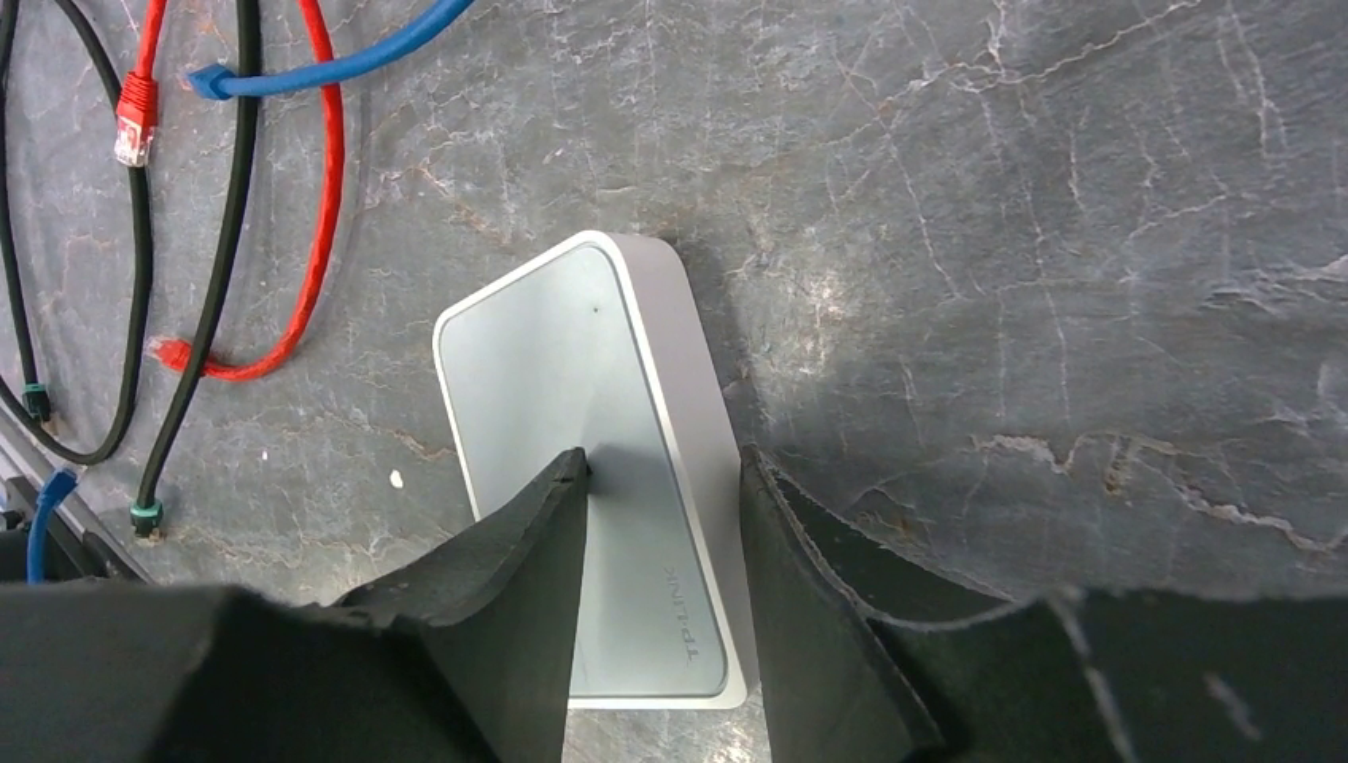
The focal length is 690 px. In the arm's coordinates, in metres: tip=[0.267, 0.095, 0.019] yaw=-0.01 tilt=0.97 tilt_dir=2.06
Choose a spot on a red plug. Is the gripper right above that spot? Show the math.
Red plug: pixel (137, 104)
Where the gripper would land: (665, 462)
Offset right in the image ≈ -0.304 m
Offset up in the image ≈ 0.134 m
Image right, in the arm's axes = (cos(yaw), sin(yaw)) = (cos(-0.01), sin(-0.01)) = (1.000, -0.010)
Image up, in the arm's axes = (-sin(yaw), cos(yaw)) = (0.010, 1.000)
Move = offset right * image right + offset up * image up = -0.304 * (1.000, -0.010) + 0.134 * (0.010, 1.000) = (-0.303, 0.137) m
Goal = tip + move = (0.267, 0.095) + (-0.303, 0.137) = (-0.036, 0.232) m
Length of the move = sqrt((-0.303)^2 + 0.137^2) = 0.333 m
Lined up (within 0.02 m)? 0.333 >= 0.02, so no
